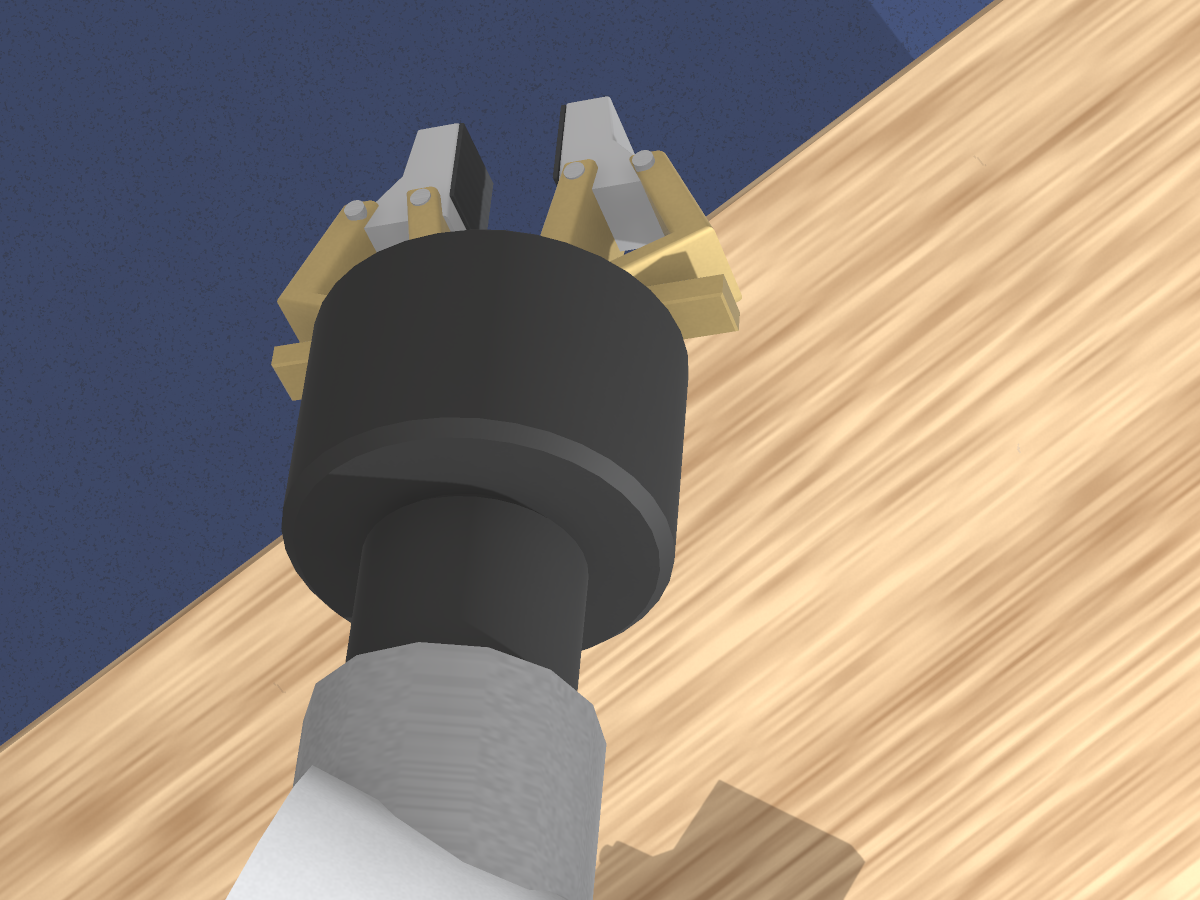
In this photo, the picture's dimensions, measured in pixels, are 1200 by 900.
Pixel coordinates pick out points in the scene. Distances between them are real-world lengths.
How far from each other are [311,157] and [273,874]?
129.5 cm

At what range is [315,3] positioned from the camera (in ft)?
6.063

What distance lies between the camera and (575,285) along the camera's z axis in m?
0.668

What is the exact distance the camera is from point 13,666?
71.63 inches

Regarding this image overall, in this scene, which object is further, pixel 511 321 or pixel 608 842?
pixel 608 842

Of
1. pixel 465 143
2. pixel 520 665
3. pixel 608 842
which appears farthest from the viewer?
pixel 608 842

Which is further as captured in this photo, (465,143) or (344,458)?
(465,143)

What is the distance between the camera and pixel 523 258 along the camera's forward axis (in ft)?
2.192

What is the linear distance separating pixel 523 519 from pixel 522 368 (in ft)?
0.094

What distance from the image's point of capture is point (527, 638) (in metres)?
0.635

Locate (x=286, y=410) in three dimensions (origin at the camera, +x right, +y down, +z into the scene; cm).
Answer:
(-16.8, -2.1, 183.0)

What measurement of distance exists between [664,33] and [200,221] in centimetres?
27.0

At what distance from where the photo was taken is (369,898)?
57.2cm

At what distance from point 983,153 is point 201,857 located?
339 millimetres

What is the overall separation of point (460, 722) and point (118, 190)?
4.152 feet

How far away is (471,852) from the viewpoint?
59.4cm

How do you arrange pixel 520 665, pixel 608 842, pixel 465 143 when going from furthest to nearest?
pixel 608 842 → pixel 465 143 → pixel 520 665

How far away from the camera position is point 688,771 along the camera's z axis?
1094 mm

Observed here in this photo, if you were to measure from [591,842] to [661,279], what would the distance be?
0.130 metres

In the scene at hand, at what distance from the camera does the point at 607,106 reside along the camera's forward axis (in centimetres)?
72.6

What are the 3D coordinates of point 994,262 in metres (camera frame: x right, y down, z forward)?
(0.128, -0.061, 1.107)

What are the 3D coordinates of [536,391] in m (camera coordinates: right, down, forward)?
(-0.012, -0.011, 0.648)

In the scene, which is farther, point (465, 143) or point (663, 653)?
point (663, 653)
